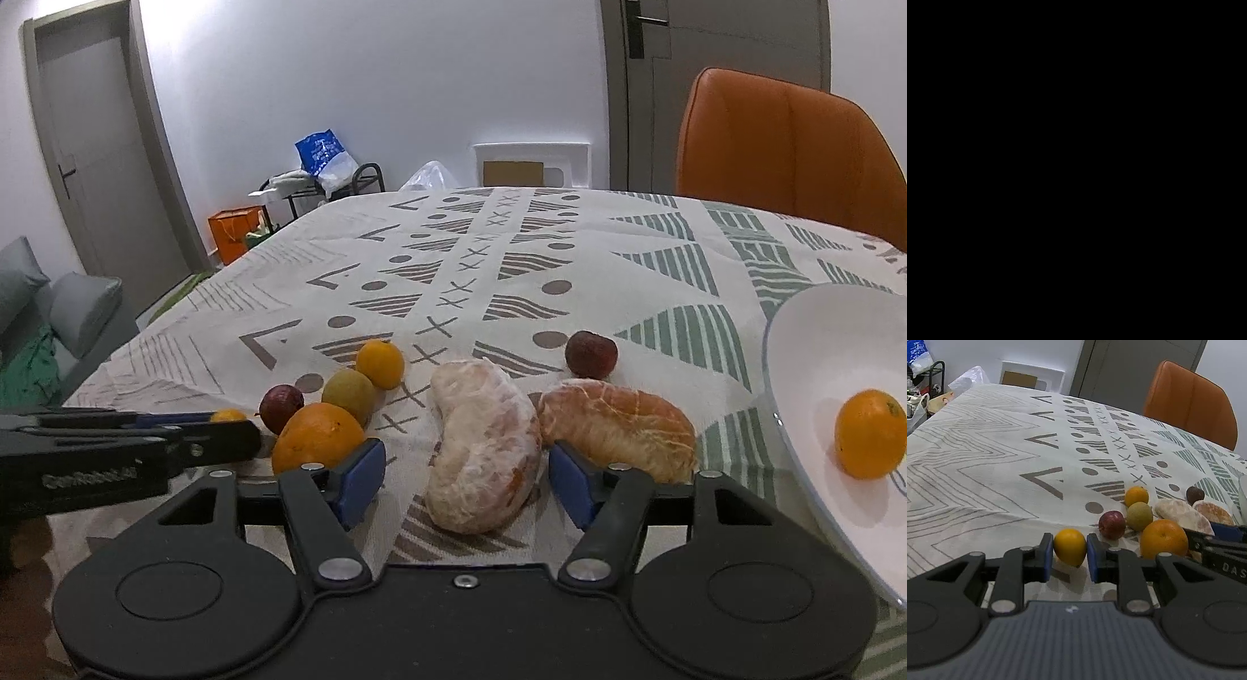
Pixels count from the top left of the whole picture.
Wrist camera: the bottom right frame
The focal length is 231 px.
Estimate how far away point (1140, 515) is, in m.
0.21
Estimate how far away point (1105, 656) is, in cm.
4.1
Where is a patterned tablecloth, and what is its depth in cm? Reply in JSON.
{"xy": [975, 469], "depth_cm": 21.5}
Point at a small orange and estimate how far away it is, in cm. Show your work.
Pixel: (1070, 546)
Endpoints: (1065, 564), (1074, 528)
Apparent span = √((1074 − 1065)² + (564 − 528)²) = 37 px
Actual span ≈ 2.3 cm
Distance from the camera = focal length × actual span / apparent span = 231 × 2.3 / 37 = 14.4 cm
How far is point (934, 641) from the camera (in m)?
0.04
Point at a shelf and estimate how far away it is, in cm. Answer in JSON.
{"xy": [910, 386], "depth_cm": 128.6}
